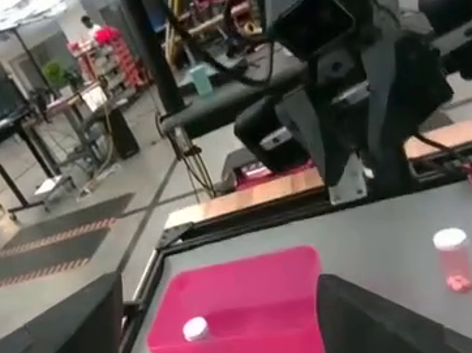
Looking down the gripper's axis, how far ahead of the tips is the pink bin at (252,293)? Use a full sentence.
In the gripper's forward direction, the gap from the tips to the pink bin at (252,293) measures 35.6 centimetres.
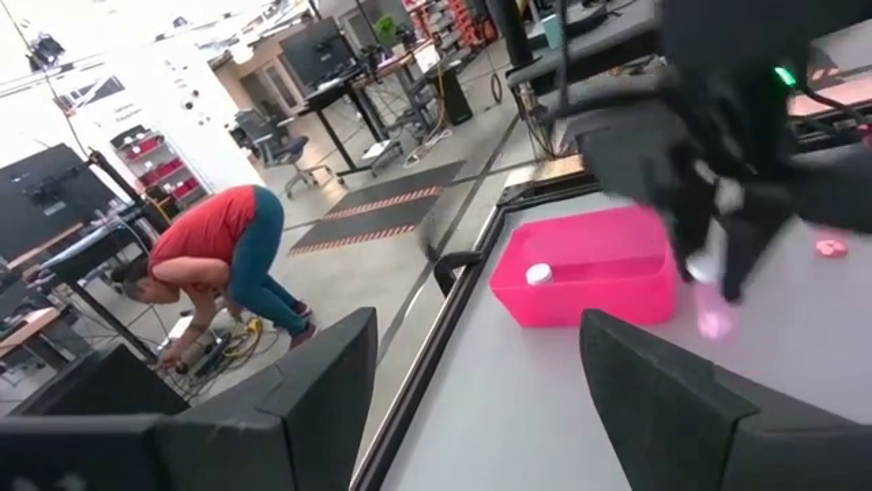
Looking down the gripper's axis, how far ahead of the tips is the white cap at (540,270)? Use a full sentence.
In the gripper's forward direction, the gap from the tips to the white cap at (540,270) measures 34.4 centimetres.
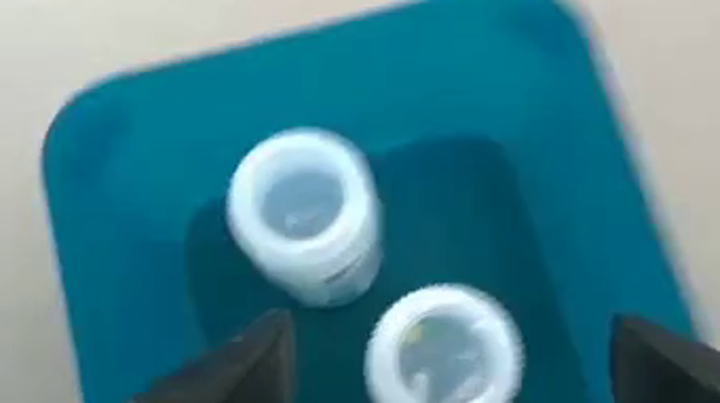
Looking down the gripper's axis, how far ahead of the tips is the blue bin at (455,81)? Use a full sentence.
In the gripper's forward direction, the gap from the tips to the blue bin at (455,81) measures 9.8 centimetres.
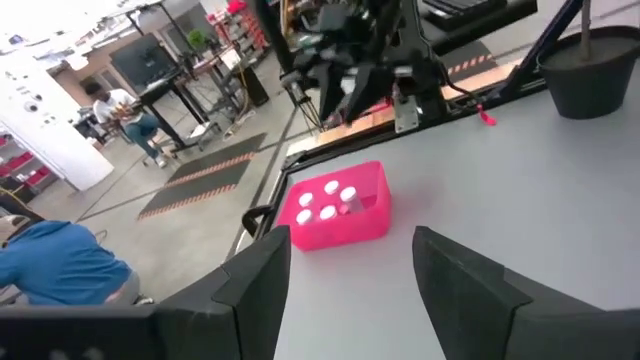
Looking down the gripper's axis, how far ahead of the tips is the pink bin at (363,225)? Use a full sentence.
In the gripper's forward direction, the gap from the tips to the pink bin at (363,225) measures 35.0 centimetres.
